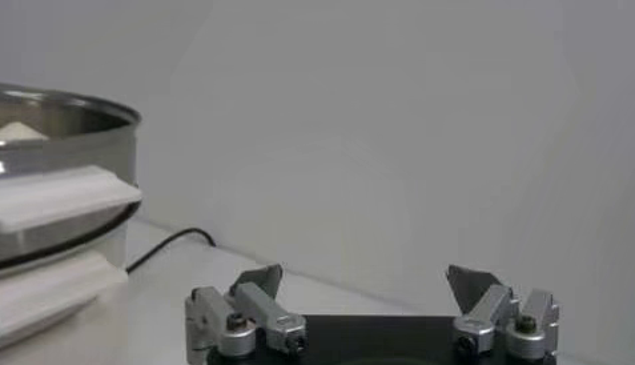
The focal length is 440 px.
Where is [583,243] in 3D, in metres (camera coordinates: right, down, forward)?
(0.294, 0.067, 0.468)

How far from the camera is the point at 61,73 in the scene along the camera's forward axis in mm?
745

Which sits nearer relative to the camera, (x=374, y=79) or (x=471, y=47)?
(x=471, y=47)

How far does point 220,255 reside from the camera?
2.101ft

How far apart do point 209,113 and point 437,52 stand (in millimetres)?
330

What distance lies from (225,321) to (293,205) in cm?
45.9

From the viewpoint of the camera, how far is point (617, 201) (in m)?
0.45

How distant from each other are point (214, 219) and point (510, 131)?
42.8 cm

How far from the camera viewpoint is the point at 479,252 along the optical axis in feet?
1.70

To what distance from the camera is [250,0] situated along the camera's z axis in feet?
1.92

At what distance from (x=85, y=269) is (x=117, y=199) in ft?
0.18

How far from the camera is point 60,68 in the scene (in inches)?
29.28

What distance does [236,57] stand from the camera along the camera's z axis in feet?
2.00

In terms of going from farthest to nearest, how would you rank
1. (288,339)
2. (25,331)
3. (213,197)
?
(213,197) → (25,331) → (288,339)

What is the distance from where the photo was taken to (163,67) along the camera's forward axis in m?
0.66

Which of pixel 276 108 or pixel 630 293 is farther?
pixel 276 108

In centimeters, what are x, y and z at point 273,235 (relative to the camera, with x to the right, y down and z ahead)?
(-6.1, 7.4, 63.1)

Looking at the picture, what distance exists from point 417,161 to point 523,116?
13.0cm

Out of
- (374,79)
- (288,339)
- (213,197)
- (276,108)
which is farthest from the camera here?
(213,197)

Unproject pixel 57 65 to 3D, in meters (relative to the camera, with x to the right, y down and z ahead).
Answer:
(-0.425, -0.192, 0.745)

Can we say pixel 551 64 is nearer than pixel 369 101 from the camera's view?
Yes

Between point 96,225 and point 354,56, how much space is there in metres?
0.35

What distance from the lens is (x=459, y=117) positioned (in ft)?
1.64
